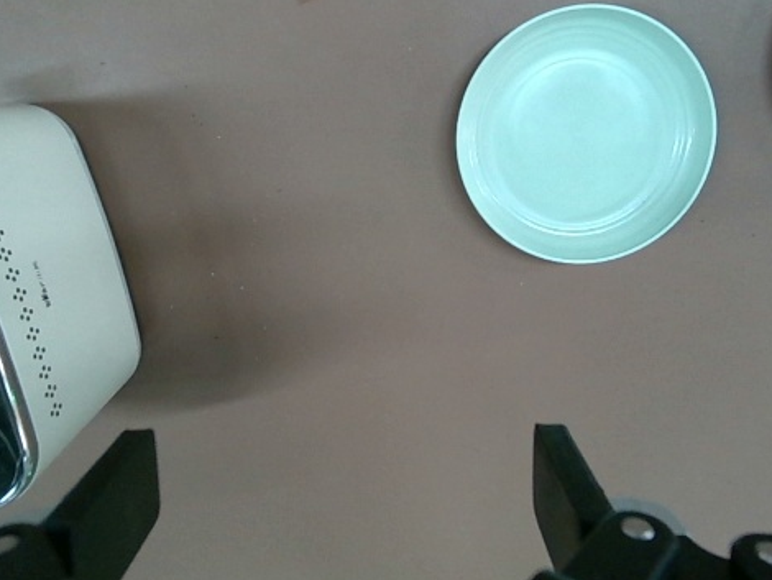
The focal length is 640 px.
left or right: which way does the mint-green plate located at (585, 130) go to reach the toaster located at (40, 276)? left
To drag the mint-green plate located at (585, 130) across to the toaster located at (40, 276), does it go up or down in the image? down
